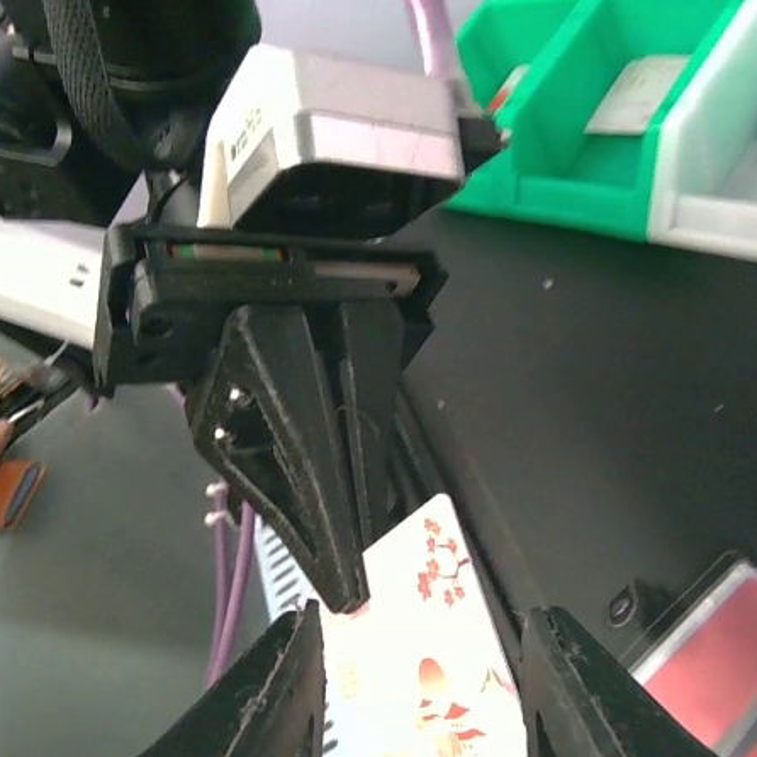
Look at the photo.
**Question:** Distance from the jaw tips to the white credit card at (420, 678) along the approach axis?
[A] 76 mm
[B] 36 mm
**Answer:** B

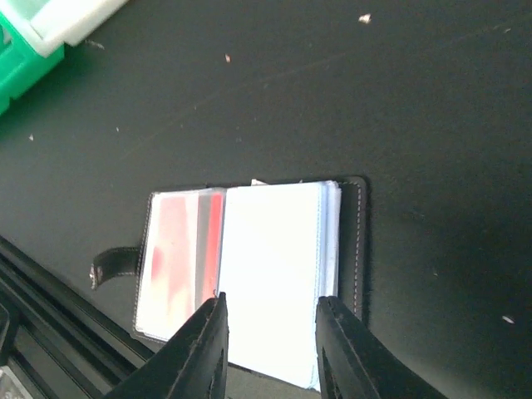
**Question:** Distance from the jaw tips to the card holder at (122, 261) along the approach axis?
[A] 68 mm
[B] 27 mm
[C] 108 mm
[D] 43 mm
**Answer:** C

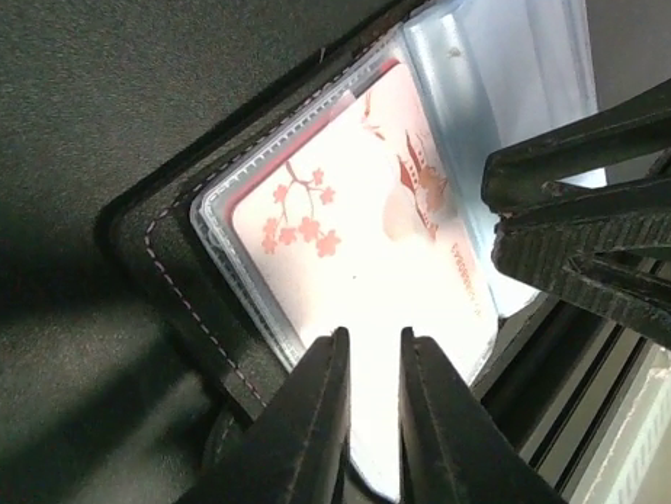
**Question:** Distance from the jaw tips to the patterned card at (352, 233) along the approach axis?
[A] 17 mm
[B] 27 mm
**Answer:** B

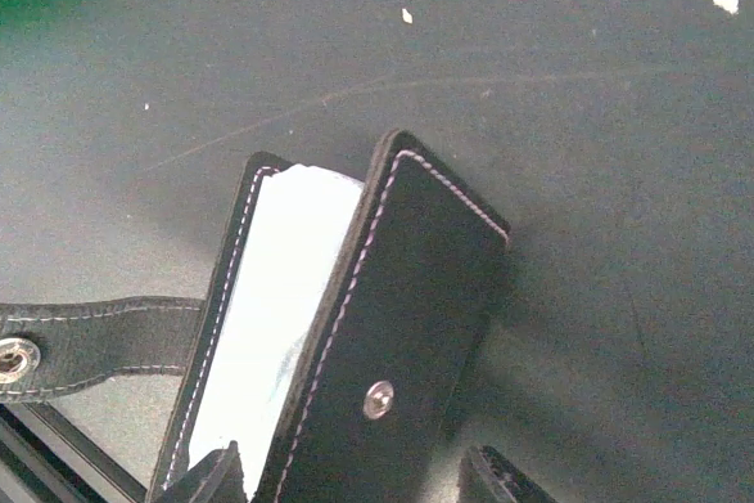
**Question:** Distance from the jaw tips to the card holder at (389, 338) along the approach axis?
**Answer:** 27 mm

